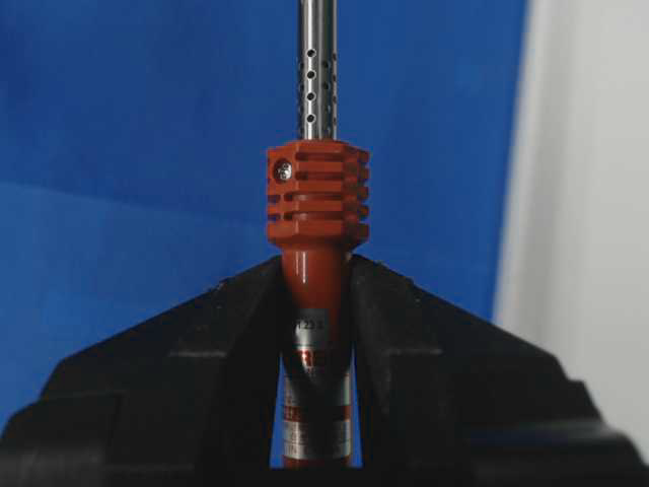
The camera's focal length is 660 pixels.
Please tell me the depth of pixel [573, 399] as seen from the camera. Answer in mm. 75mm
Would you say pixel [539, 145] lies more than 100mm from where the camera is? yes
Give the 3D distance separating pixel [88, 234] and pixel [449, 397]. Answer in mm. 234mm
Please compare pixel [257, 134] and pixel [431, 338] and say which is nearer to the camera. pixel [431, 338]
